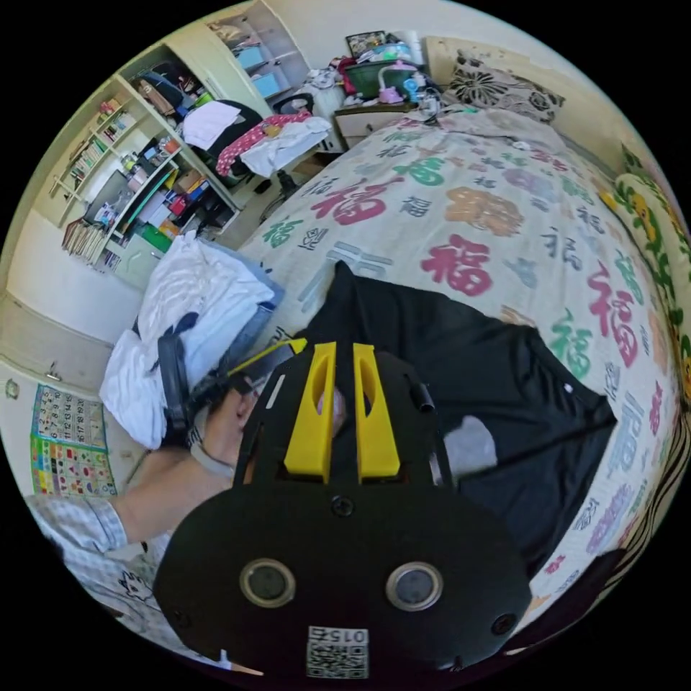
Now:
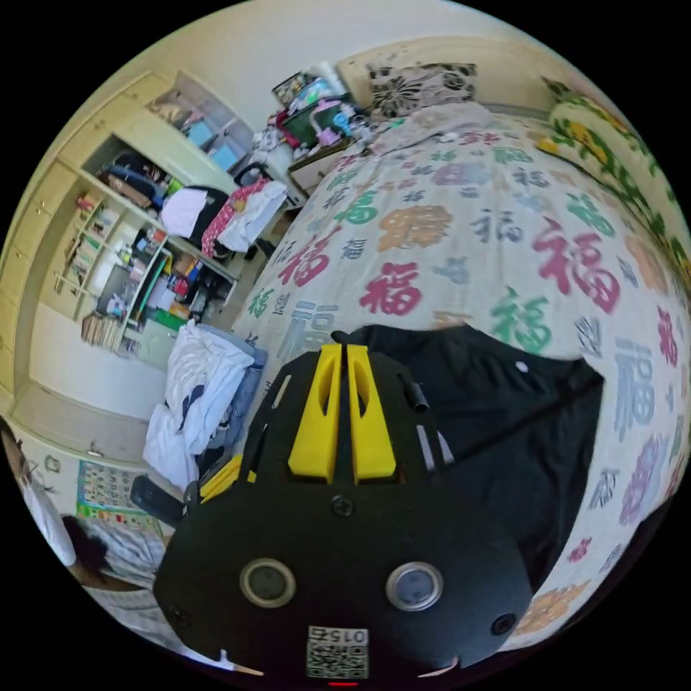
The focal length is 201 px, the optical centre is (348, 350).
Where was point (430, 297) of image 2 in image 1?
[500, 288]
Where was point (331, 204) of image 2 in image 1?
[388, 155]
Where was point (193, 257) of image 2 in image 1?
[201, 175]
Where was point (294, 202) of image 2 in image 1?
[327, 147]
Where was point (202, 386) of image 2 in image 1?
[196, 315]
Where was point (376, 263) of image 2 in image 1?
[443, 231]
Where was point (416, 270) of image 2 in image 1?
[487, 254]
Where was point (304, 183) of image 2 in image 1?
[346, 131]
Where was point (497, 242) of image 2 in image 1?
[562, 262]
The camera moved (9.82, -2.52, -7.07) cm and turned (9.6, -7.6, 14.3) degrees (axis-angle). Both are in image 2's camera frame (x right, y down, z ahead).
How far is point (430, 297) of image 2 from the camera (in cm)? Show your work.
In image 1: (500, 288)
Lens distortion: too large to triangulate
Depth by eye ~ 29.4 cm
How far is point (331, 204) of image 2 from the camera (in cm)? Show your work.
In image 1: (388, 155)
Lens distortion: too large to triangulate
Depth by eye ~ 55.7 cm
